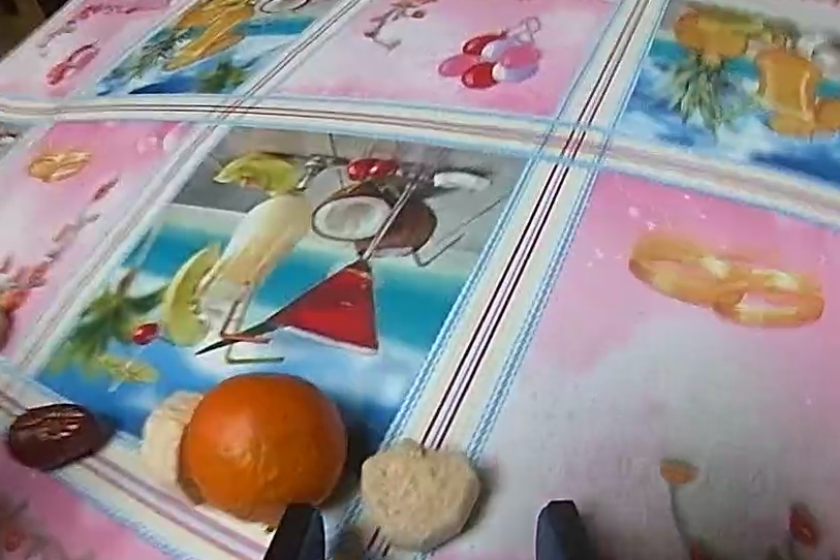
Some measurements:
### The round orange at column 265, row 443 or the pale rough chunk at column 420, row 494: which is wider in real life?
The round orange.

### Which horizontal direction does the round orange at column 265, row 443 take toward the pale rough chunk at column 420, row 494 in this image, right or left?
Right.

